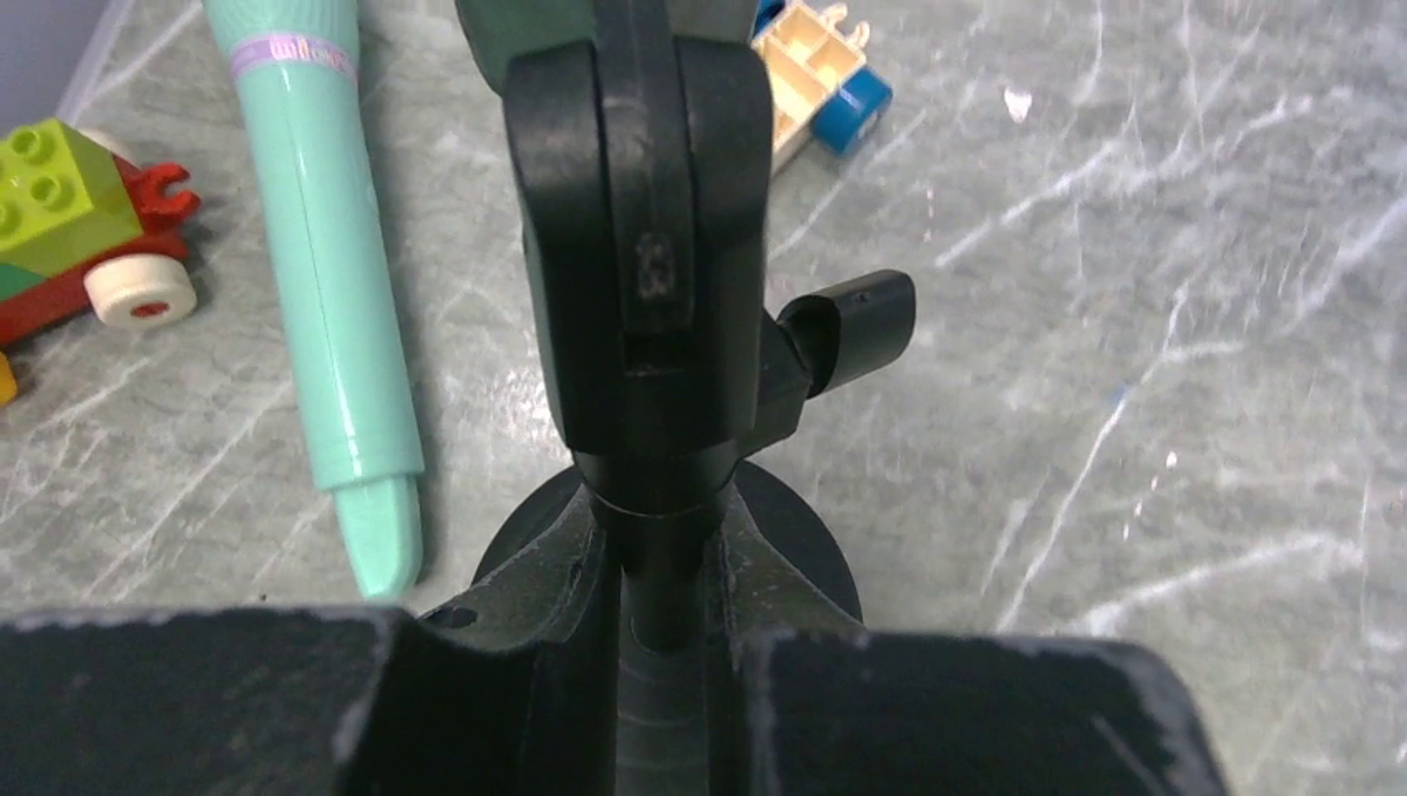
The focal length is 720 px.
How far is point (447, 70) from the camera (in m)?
0.259
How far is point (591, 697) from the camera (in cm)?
7.5
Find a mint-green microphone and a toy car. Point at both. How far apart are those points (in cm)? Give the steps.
Mint-green microphone: pixel (286, 40), depth ~ 21.8 cm
Toy car: pixel (95, 249), depth ~ 21.6 cm
Difference across the image ~ 8.6 cm
Depth difference = 21.8 - 21.6 = 0.2 cm
Distance = sqrt(difference across the image**2 + depth difference**2) = sqrt(8.6**2 + 0.2**2) = 8.6 cm
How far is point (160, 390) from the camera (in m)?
0.241
